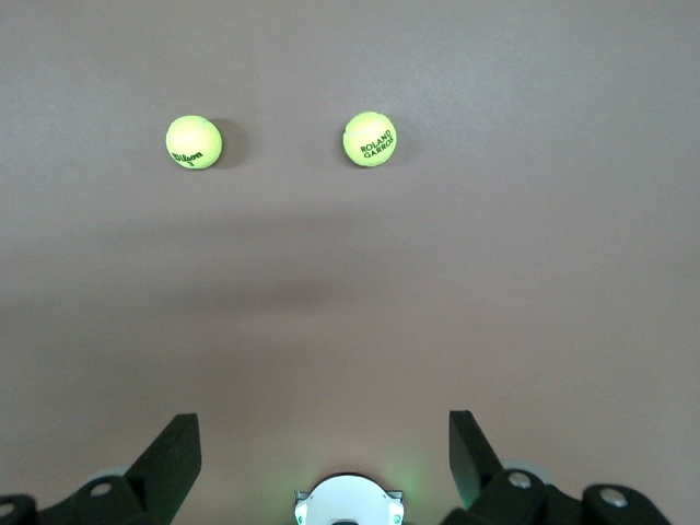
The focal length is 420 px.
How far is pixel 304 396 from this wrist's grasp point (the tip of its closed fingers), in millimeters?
543

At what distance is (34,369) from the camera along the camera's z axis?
2.239ft

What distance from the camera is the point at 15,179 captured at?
1.982 ft

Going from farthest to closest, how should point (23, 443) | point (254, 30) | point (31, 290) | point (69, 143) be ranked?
point (23, 443) > point (31, 290) > point (69, 143) > point (254, 30)

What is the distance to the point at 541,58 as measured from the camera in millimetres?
542

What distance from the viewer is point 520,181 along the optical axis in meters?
0.584

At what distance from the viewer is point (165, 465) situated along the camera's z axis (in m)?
0.122

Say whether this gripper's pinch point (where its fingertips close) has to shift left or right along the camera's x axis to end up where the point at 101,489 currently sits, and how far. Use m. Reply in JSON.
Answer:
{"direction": "left", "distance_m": 0.050}

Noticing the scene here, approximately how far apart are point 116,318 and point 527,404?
66.3 cm

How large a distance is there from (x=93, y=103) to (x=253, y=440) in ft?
1.851

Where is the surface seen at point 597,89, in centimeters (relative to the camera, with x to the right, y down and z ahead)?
(32.1, -22.9, 54.9)

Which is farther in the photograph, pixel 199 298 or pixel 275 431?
pixel 275 431

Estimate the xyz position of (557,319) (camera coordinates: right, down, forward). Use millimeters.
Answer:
(308, 84, 634)

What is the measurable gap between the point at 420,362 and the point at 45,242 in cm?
59.6

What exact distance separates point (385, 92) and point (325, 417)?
1.649 ft

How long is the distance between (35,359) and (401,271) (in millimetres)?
605

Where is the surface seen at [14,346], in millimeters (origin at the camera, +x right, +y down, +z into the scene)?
(-542, 132, 673)

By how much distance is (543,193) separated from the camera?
58.6cm

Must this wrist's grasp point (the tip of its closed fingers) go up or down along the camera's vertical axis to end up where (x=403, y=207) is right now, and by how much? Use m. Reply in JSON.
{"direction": "up", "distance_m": 0.140}

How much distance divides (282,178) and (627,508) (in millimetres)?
555

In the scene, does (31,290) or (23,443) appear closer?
(31,290)

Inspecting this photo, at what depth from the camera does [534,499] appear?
97 millimetres

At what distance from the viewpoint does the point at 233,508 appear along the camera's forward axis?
74.4 centimetres

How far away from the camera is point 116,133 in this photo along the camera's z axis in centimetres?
58.5

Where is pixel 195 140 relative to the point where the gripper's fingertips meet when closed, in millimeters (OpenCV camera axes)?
(-185, -214, 361)

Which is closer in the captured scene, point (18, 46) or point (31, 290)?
point (18, 46)

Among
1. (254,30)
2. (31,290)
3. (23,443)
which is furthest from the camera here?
(23,443)
